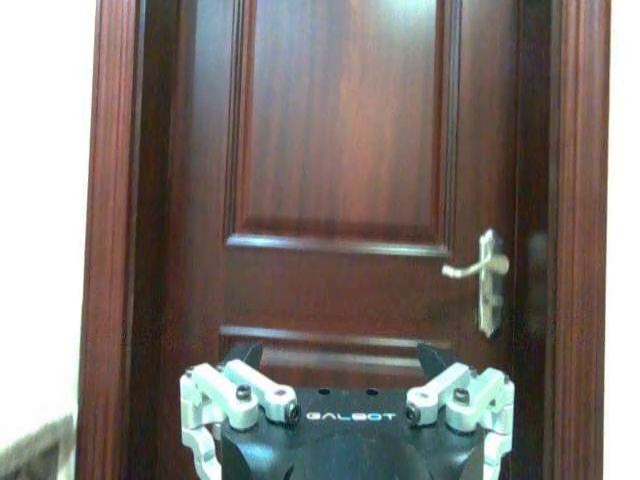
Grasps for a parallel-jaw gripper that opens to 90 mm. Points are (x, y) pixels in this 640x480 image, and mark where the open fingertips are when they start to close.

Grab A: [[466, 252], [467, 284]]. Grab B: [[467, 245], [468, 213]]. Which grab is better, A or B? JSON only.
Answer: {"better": "A", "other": "misses"}

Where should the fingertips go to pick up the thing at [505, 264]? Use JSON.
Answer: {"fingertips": [[468, 255], [469, 280]]}

